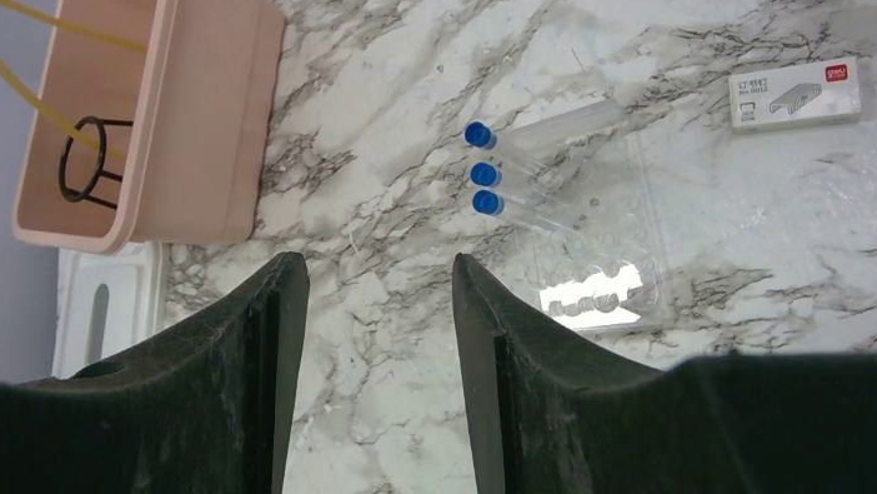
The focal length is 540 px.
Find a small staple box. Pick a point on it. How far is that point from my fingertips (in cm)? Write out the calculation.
Where the fingertips would meet: at (377, 266), depth: about 14.9 cm
Small staple box: at (793, 95), depth: about 28.0 cm
Ahead = object depth - fingertip depth = 28.0 - 14.9 = 13.1 cm
Right of the fingertips: about 21.3 cm
Down from the fingertips: about -7.2 cm
Total distance = sqrt(ahead^2 + right^2 + down^2) = sqrt(13.1^2 + 21.3^2 + (-7.2)^2) = 26.0 cm
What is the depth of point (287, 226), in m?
0.505
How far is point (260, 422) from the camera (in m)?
0.099
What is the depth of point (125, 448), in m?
0.053
